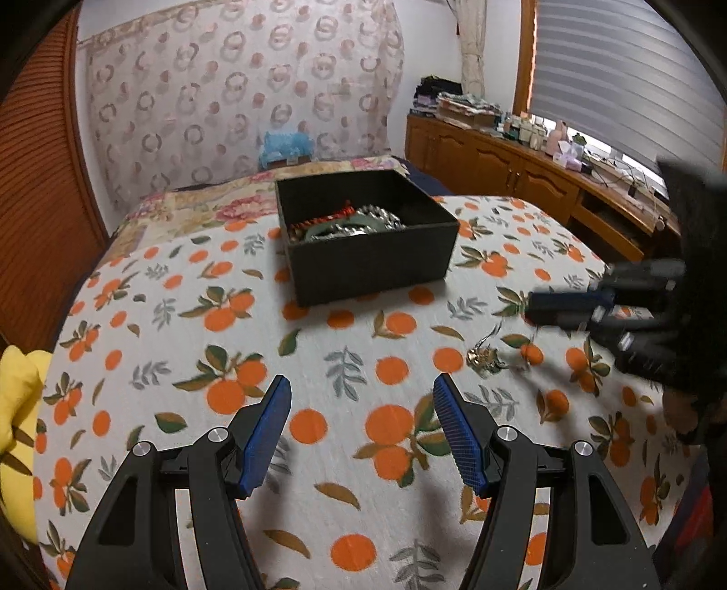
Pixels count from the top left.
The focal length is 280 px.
Tell me the distance from the viewpoint to pixel (480,173).
A: 102 cm
B: 203 cm
C: 144 cm
D: 73 cm
Answer:
C: 144 cm
Tell me the distance from the viewpoint to pixel (274,412).
A: 6 cm
B: 4 cm
C: 10 cm
D: 14 cm
Answer:
C: 10 cm
Tell me the distance from the viewpoint to pixel (158,155).
A: 132 cm
B: 81 cm
Answer:
A: 132 cm
Tell me the distance from the viewpoint to pixel (189,415).
A: 14 cm
B: 10 cm
Answer:
A: 14 cm
Tell me the distance from the viewpoint to pixel (521,249).
A: 124 cm
B: 28 cm
C: 60 cm
D: 260 cm
Answer:
B: 28 cm
Tell me the distance from the viewpoint to pixel (225,162).
A: 81 cm
B: 41 cm
C: 161 cm
D: 319 cm
Answer:
C: 161 cm
